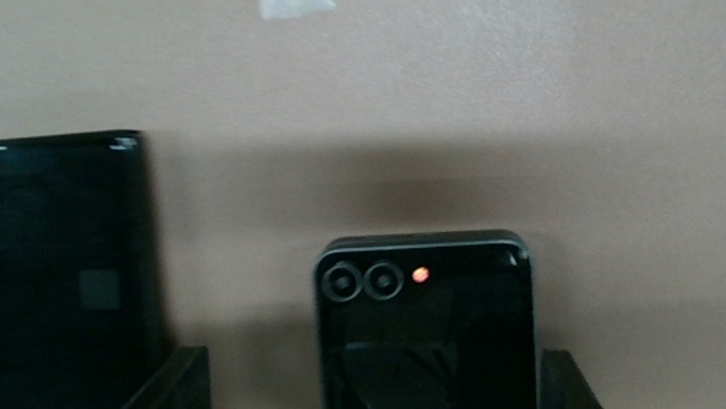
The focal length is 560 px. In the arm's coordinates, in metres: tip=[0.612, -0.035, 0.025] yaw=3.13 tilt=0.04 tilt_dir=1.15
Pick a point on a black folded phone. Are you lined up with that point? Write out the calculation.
Black folded phone: pixel (431, 361)
Where the gripper would land: (376, 362)
Error right in the image ≈ 0.016 m
Error up in the image ≈ 0.001 m
Image right, in the arm's axes = (cos(yaw), sin(yaw)) = (cos(3.13), sin(3.13)) = (-1.000, 0.012)
Image up, in the arm's axes = (-sin(yaw), cos(yaw)) = (-0.012, -1.000)
Move = error right × image right + error up × image up = 0.016 × (-1.000, 0.012) + 0.001 × (-0.012, -1.000) = (-0.016, -0.001) m
New position = tip + move = (0.612, -0.035) + (-0.016, -0.001) = (0.596, -0.036) m
Distance to move = √((-0.016)² + (-0.001)²) = 0.016 m
Lined up (within 0.02 m)? 0.016 < 0.02, so yes
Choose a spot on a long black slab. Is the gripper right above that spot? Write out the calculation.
Long black slab: pixel (47, 283)
Where the gripper would land: (376, 362)
Error right in the image ≈ -0.110 m
Error up in the image ≈ 0.018 m
Image right, in the arm's axes = (cos(yaw), sin(yaw)) = (cos(3.13), sin(3.13)) = (-1.000, 0.012)
Image up, in the arm's axes = (-sin(yaw), cos(yaw)) = (-0.012, -1.000)
Move = error right × image right + error up × image up = -0.110 × (-1.000, 0.012) + 0.018 × (-0.012, -1.000) = (0.110, -0.019) m
New position = tip + move = (0.612, -0.035) + (0.110, -0.019) = (0.722, -0.054) m
Distance to move = √(0.110² + (-0.019)²) = 0.112 m
Lined up (within 0.02 m)? 0.112 ≥ 0.02, so no
